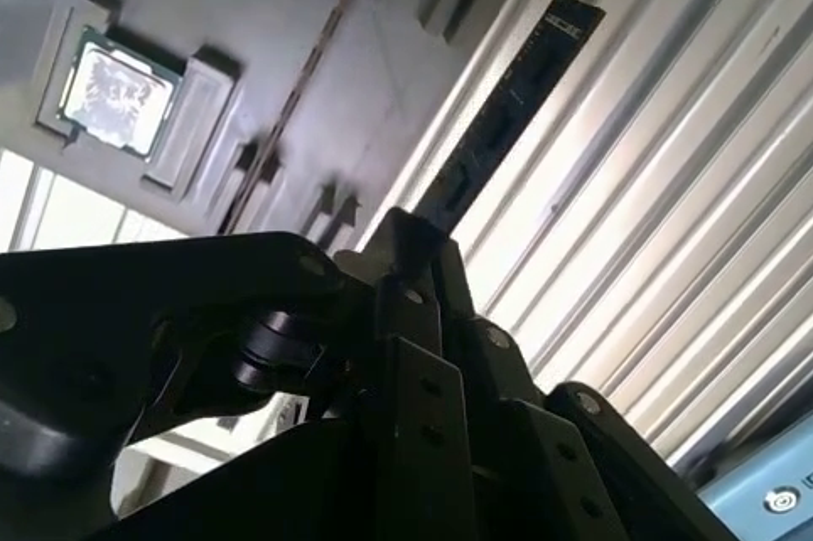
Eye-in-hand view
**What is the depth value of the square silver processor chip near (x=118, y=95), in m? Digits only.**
0.241

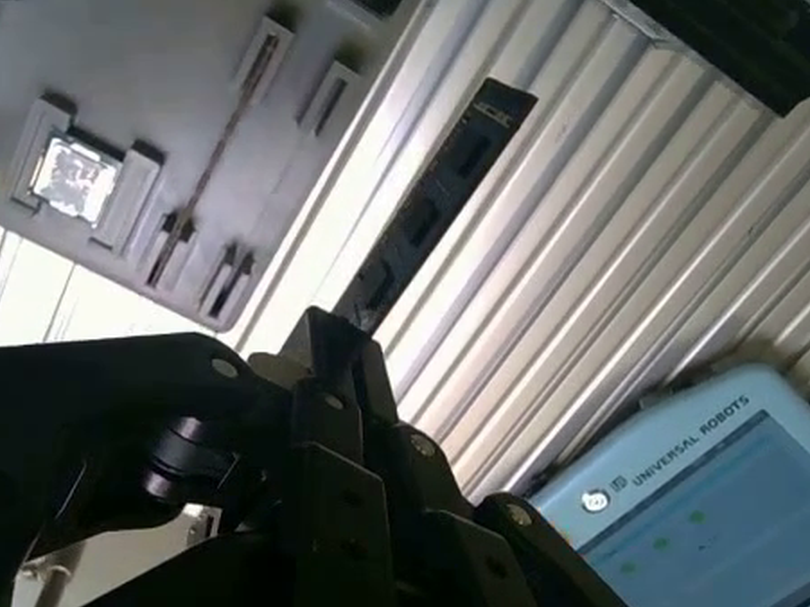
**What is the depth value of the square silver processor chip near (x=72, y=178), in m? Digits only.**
0.349

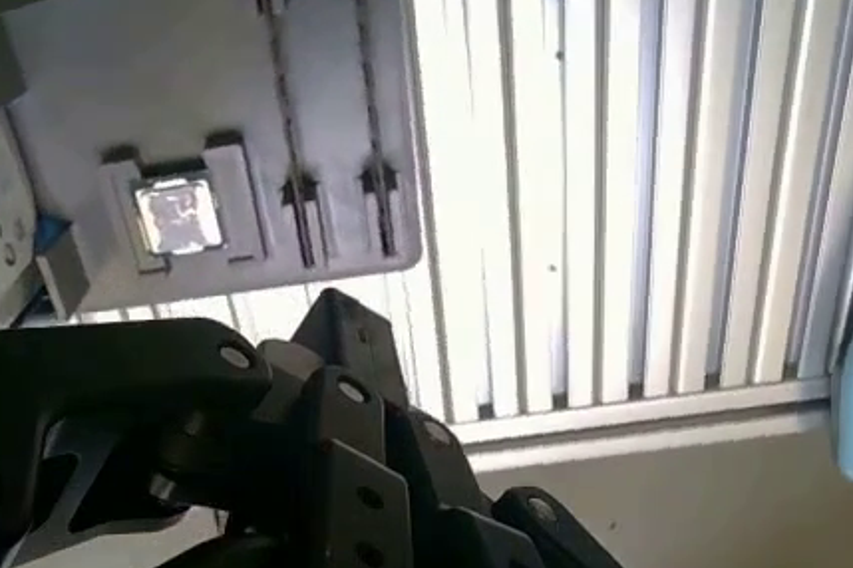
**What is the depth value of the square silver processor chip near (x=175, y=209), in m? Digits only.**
0.348

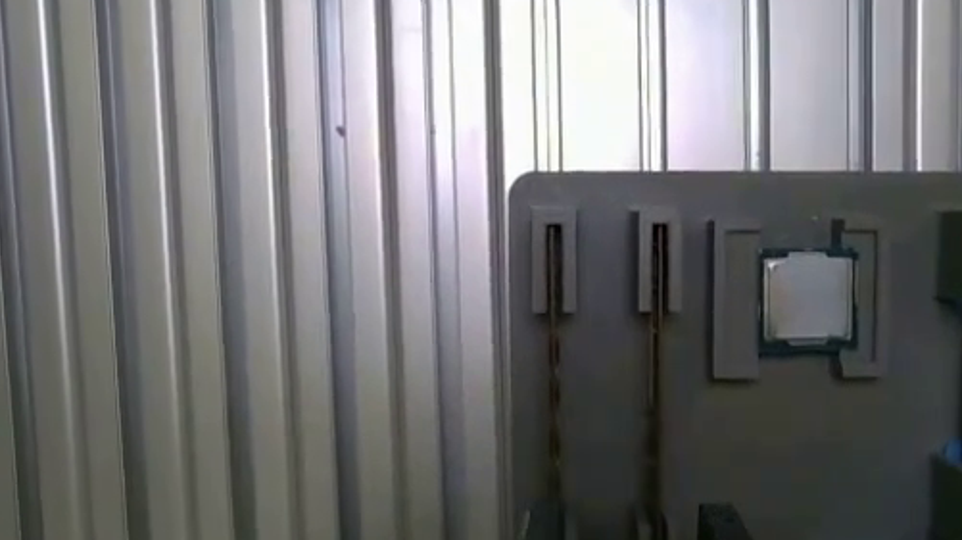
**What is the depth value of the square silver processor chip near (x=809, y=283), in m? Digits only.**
0.269

